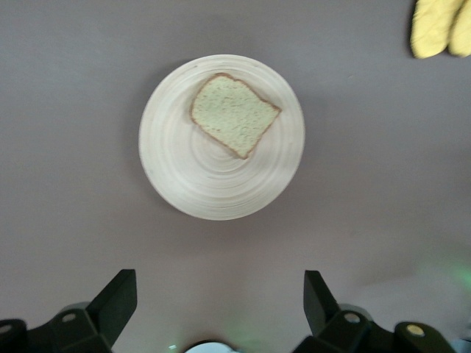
Verify: width of the plate at (193,172) > 50 centimeters?
[1] No [2] Yes
[1] No
The bread at (228,109): how wide?
[1] 31.1 centimeters [2] 46.7 centimeters [3] 13.8 centimeters [4] 20.7 centimeters
[3] 13.8 centimeters
Say the depth of the bread at (228,109).
[1] 24.6 centimeters [2] 201.6 centimeters [3] 49.6 centimeters [4] 100.0 centimeters
[3] 49.6 centimeters
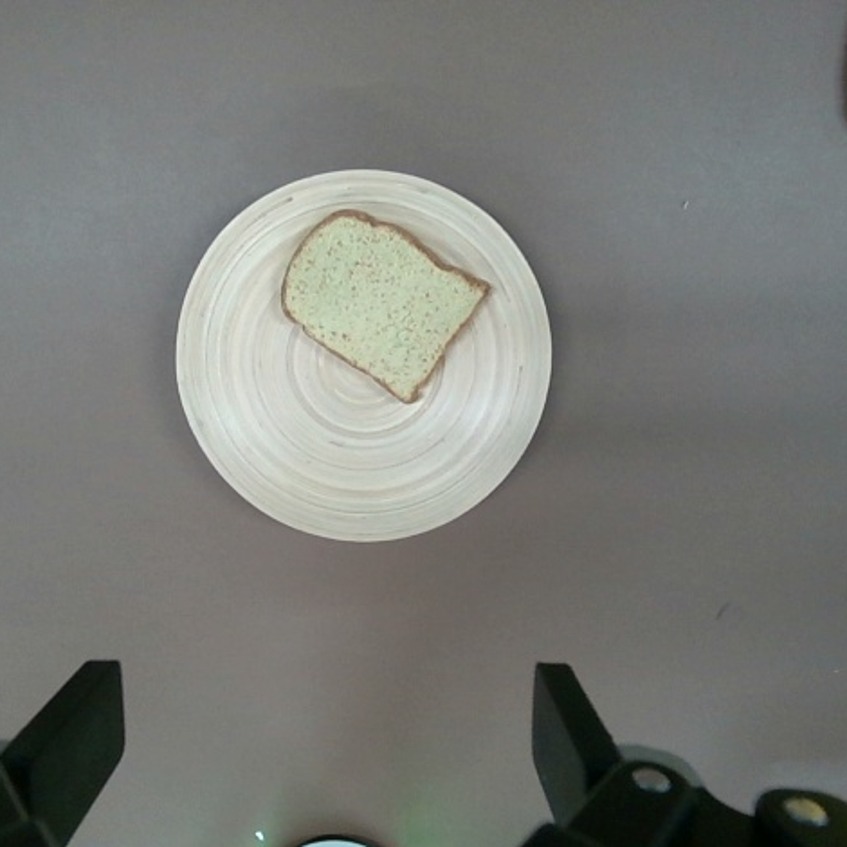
Say the depth of the plate at (348,464).
[1] 34.3 centimeters [2] 60.5 centimeters
[2] 60.5 centimeters
